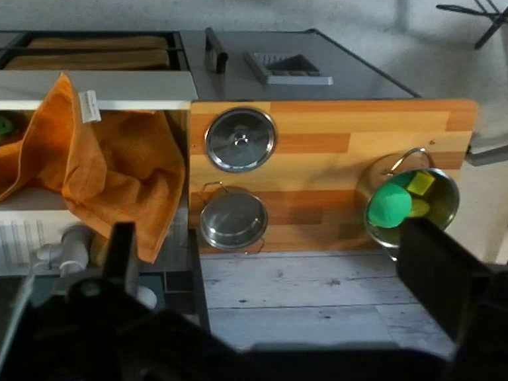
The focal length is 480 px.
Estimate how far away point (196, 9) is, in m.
1.109
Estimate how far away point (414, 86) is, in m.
1.217
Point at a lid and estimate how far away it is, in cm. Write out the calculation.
Location: (240, 136)
Edges: (205, 144), (275, 135)
Apparent size = √((275 − 205)² + (144 − 135)²) = 71 px
Physical size ≈ 9.5 cm
Depth = focal length × physical size ÷ apparent size = 480 × 9.5 ÷ 71 = 64.2 cm
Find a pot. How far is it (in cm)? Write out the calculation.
Location: (234, 214)
Edges: (201, 213), (267, 222)
Apparent size = √((267 − 201)² + (222 − 213)²) = 67 px
Physical size ≈ 9.8 cm
Depth = focal length × physical size ÷ apparent size = 480 × 9.8 ÷ 67 = 70.2 cm
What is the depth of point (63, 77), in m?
0.618
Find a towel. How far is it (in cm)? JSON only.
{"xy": [108, 161], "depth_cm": 71.5}
